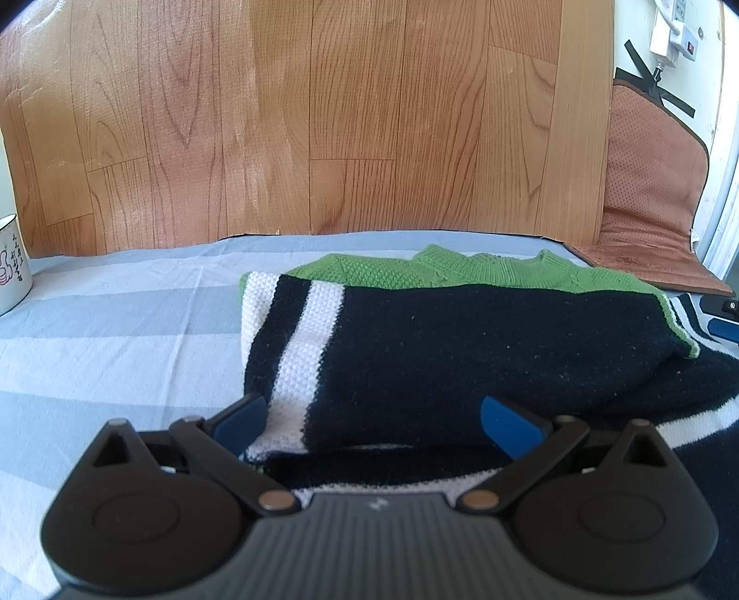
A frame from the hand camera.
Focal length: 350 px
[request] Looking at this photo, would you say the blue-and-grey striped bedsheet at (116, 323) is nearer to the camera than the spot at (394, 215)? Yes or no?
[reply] Yes.
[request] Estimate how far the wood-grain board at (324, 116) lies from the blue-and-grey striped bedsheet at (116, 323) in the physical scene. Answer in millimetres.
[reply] 254 mm.
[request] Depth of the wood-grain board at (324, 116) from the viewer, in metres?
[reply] 0.282 m.
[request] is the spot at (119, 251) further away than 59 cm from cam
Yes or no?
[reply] No.
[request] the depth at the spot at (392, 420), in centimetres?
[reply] 12.4 cm.
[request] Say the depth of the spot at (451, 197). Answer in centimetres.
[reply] 34.7 cm.
